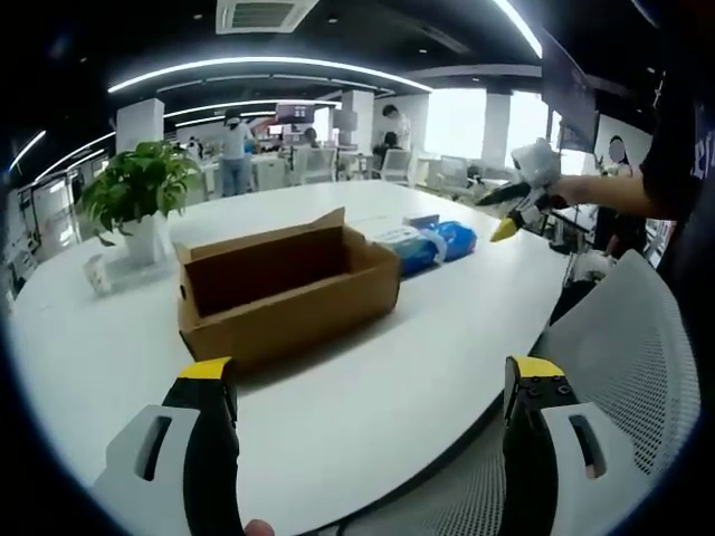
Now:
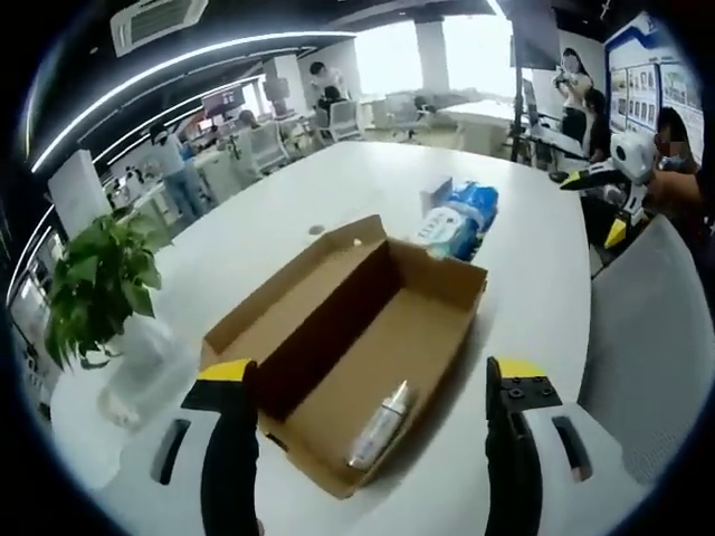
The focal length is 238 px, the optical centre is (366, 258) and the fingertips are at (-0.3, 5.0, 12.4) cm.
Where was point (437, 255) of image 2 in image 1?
[370, 239]
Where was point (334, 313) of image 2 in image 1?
[279, 256]
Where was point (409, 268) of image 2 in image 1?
[354, 255]
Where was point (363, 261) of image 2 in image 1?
[315, 231]
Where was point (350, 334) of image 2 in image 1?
[286, 283]
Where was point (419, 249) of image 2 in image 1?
[361, 235]
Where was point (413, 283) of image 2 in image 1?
[355, 269]
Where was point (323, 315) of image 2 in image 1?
[269, 251]
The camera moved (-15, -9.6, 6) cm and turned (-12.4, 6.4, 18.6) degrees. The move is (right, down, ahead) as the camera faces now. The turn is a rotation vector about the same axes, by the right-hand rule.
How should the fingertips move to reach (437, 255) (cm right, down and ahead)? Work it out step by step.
In image 1: (370, 239)
Lens distortion: small
Corrected for the turn = (370, 239) rotated by (12.4, -6.4, -18.6) degrees = (328, 190)
Shift in x = 328 - 437 = -109 px
Pixels from centre = 328 - 366 = -38 px
Depth = (focal length * move right - pixels from centre * move ahead) / shift = (238 * (-15) - (-38) * 6) / (-109) = (-3570 - (-228)) / (-109) = -3342 / (-109) = 30.7 cm
Right of the camera ~ 9.4 cm
Down from the camera ~ -0.5 cm
Offset = (right, down, depth) - fingertips = (9.4, -0.5, 30.7) - (-0.3, 5.0, 12.4) = (9.7, -5.5, 18.3) cm
Between the fingers? no
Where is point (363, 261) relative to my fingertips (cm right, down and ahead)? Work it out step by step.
In image 1: (315, 231)
Lens distortion: small
Corrected for the turn = (315, 231) rotated by (12.4, -6.4, -18.6) degrees = (269, 200)
Shift in x = 269 - 363 = -94 px
Pixels from centre = 269 - 366 = -97 px
Depth = (focal length * move right - pixels from centre * move ahead) / shift = (238 * (-15) - (-97) * 6) / (-94) = (-3570 - (-582)) / (-94) = -2988 / (-94) = 31.8 cm
Right of the camera = (x - centre x) * depth / focal length = (363 - 366) * 31.8 / 238 = -0.4 cm
Down from the camera = (y - centre y) * depth / focal length = (261 - 258) * 31.8 / 238 = 0.4 cm
Offset = (right, down, depth) - fingertips = (-0.4, 0.4, 31.8) - (-0.3, 5.0, 12.4) = (-0.1, -4.6, 19.4) cm
Between the fingers? no
